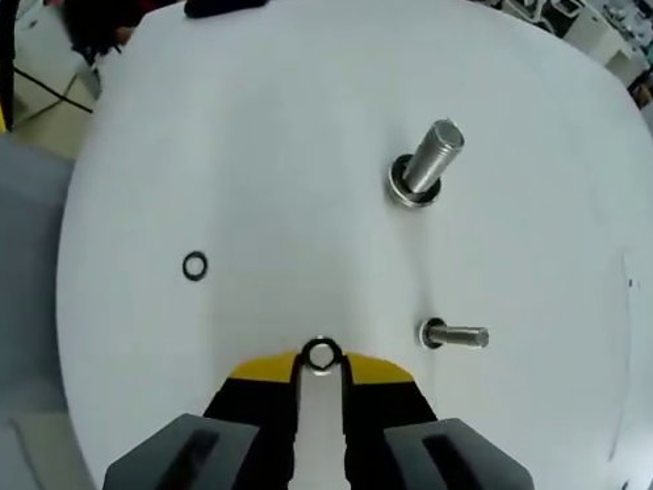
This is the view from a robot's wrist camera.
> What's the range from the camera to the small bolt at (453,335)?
Its depth is about 11.8 cm.
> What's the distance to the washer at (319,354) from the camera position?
It's 13.0 cm away.
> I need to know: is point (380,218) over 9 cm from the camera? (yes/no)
yes
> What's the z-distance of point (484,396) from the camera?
I'd say 14.5 cm.
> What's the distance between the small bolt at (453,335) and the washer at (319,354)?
Approximately 6.5 cm.
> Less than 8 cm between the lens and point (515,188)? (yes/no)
no
